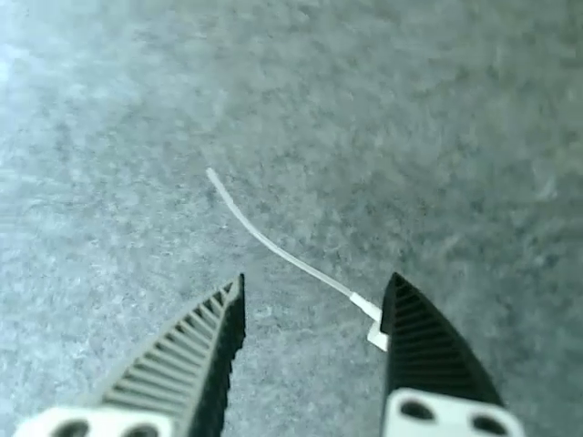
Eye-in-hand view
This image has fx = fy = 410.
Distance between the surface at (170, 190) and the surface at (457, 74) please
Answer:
15.3cm
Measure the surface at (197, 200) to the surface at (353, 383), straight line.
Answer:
11.8cm
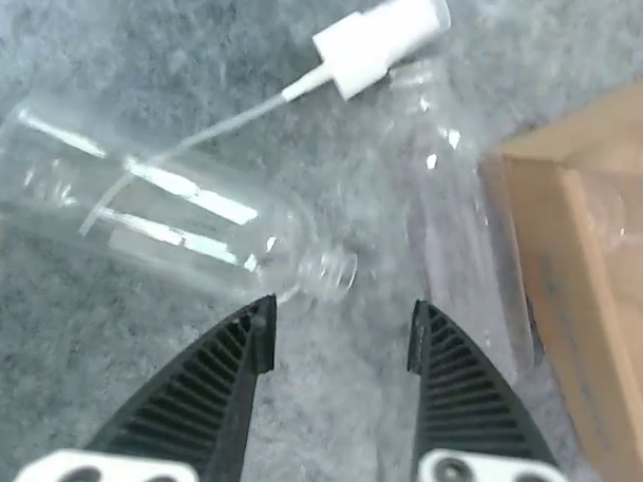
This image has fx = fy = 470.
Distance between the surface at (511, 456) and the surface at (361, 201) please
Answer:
11.3cm
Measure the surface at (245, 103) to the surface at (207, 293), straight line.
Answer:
7.2cm
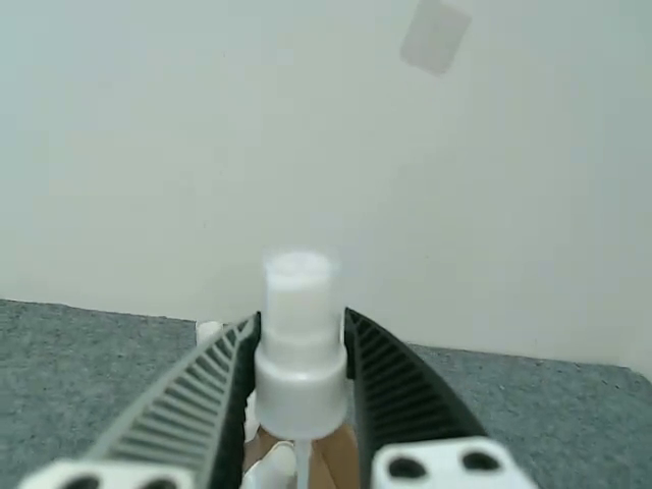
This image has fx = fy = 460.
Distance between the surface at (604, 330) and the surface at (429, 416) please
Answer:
74.8cm
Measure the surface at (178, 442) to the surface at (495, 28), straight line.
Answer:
48.3cm
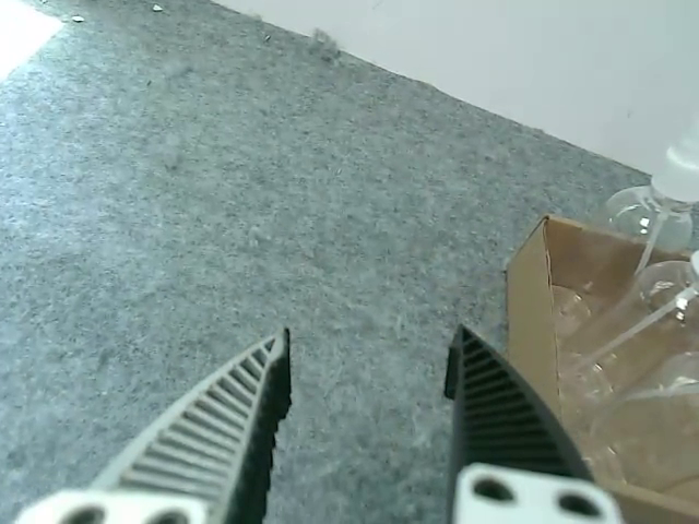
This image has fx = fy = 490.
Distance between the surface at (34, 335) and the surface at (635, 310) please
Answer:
27.8cm
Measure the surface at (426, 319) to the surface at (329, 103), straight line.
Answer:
21.0cm
